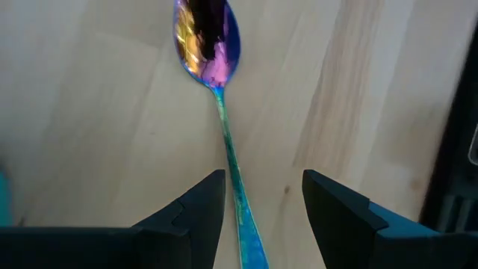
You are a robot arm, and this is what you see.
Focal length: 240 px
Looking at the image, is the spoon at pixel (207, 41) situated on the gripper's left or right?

left

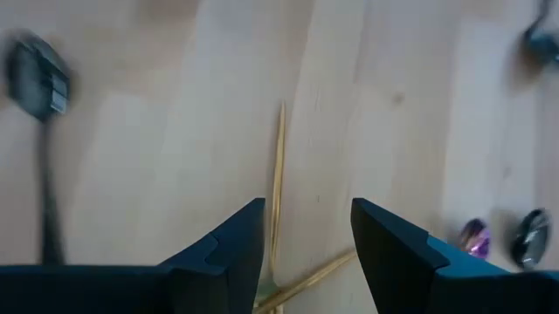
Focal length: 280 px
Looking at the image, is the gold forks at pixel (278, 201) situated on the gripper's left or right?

left

